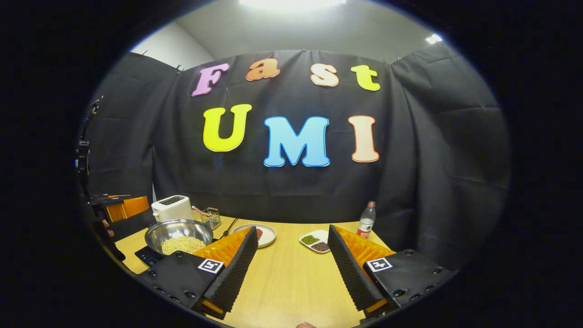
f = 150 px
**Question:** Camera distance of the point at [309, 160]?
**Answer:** About 782 millimetres.

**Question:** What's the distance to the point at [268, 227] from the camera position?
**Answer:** About 667 millimetres.

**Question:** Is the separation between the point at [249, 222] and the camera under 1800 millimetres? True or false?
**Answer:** True.

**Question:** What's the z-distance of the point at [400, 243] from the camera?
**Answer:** About 682 millimetres.

